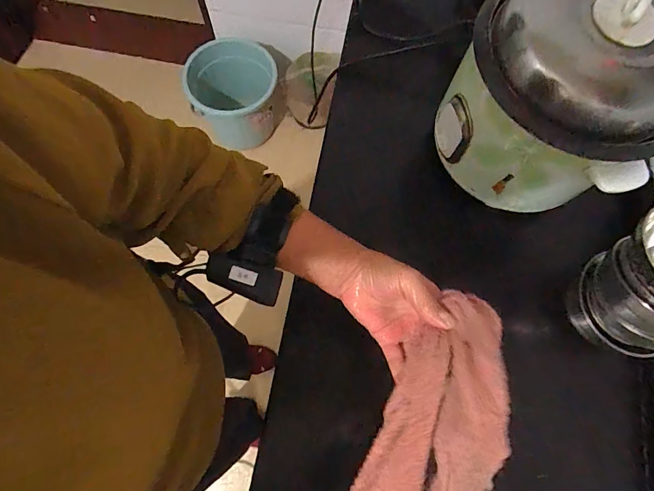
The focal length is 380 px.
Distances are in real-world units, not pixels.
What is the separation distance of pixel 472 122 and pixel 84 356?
0.513m

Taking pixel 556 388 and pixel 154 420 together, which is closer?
pixel 154 420

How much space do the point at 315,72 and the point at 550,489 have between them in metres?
1.362

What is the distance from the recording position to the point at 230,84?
156.6 centimetres

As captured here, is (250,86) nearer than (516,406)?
No

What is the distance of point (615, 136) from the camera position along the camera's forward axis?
0.447 m

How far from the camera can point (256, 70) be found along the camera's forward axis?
1.531 meters

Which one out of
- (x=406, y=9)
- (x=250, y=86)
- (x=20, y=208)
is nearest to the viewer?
(x=20, y=208)

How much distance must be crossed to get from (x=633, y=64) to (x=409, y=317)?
38.1 centimetres

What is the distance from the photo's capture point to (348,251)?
37.2 cm

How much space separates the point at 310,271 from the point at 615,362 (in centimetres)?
59.8

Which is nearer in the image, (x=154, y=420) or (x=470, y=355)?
(x=154, y=420)

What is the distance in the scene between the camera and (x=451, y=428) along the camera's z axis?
317 mm

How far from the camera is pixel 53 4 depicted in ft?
6.157

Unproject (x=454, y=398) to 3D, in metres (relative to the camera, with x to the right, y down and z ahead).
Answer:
(0.105, 0.126, 0.318)

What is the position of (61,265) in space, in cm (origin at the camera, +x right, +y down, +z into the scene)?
(-13.8, 1.0, 20.0)

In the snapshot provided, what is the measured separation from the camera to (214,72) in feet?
4.861

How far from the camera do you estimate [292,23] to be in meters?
1.600

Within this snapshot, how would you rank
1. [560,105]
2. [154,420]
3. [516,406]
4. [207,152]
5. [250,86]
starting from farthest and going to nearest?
[250,86] → [516,406] → [560,105] → [207,152] → [154,420]

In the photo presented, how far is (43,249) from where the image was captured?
19.1 centimetres

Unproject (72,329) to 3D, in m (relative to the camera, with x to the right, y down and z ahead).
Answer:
(-0.143, 0.047, 0.215)

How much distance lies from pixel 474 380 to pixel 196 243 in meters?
0.268

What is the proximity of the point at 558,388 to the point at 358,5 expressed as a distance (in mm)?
917
